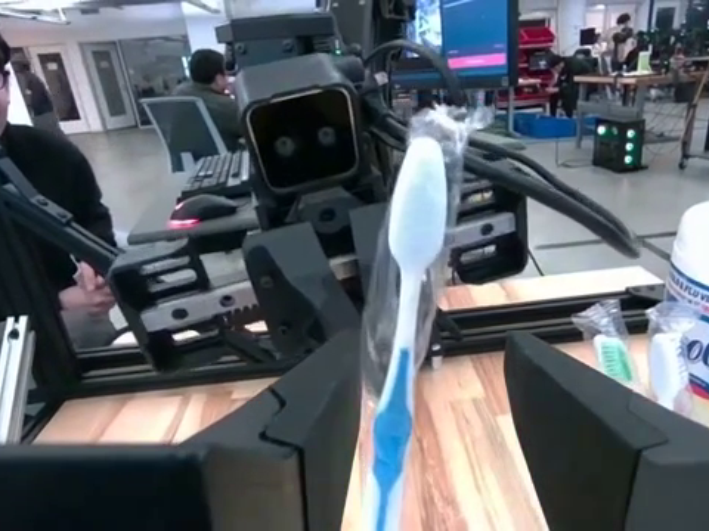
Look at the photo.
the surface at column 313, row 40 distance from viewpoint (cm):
24.4
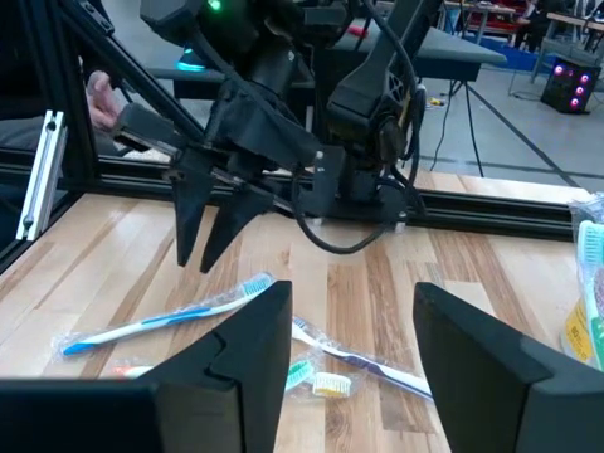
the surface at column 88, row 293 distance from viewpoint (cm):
39.2
